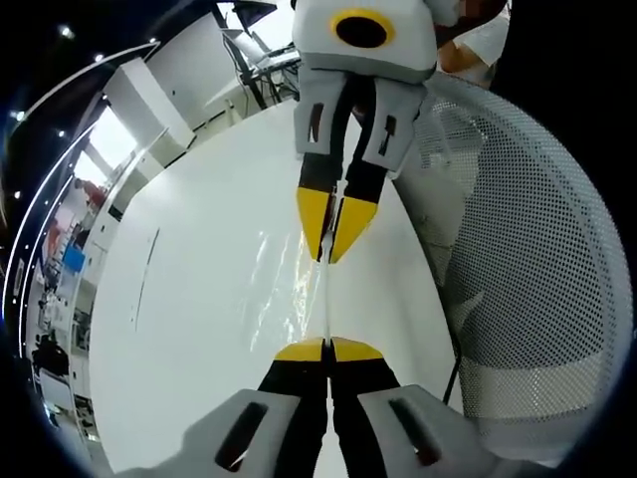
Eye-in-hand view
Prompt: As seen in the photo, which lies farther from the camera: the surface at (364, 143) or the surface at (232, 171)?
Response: surface at (232, 171)

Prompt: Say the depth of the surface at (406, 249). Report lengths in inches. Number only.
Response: 9.2

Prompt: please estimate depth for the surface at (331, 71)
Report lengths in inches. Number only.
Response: 4.1

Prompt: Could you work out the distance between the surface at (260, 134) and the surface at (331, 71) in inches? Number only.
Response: 19.7

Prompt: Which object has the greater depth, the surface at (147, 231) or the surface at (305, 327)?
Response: surface at (147, 231)

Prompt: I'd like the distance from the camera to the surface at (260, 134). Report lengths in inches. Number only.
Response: 20.8

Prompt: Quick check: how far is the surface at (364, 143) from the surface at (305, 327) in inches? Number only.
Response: 7.6

